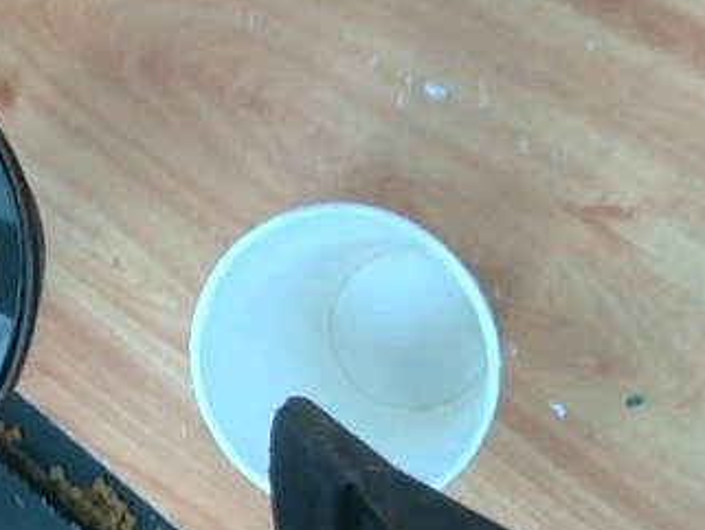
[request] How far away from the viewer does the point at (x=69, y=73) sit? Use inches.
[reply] Approximately 16.3in.
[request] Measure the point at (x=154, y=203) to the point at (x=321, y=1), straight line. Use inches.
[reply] Around 4.3in, point to point.
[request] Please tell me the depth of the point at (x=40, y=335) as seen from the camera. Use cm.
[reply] The depth is 42.0cm.
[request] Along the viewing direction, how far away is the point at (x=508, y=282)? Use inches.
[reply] 14.5in.
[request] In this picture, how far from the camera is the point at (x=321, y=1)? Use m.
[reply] About 0.383m.
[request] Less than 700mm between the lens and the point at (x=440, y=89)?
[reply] yes
